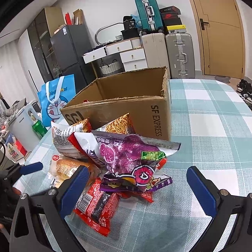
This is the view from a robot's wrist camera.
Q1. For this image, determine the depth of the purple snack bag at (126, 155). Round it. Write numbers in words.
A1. four inches

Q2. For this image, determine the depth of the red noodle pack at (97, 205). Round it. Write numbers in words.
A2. four inches

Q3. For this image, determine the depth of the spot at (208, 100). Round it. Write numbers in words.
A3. ten inches

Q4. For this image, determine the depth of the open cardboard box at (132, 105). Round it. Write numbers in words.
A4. six inches

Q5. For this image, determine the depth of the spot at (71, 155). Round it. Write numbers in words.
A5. seven inches

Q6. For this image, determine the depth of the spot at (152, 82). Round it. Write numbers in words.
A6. ten inches

